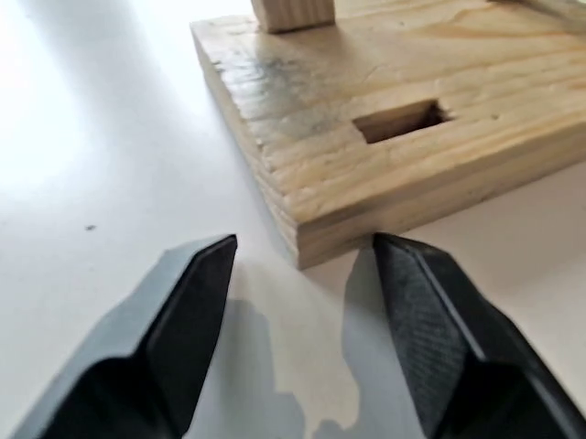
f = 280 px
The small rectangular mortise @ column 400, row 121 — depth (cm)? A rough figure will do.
11 centimeters
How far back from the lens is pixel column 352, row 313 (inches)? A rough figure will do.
4 inches
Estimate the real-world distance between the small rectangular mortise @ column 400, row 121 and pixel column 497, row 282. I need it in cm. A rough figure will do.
7 centimeters
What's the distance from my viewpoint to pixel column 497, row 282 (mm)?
96 millimeters
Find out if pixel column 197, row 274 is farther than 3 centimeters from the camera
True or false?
true
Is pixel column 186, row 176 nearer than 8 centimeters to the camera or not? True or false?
false
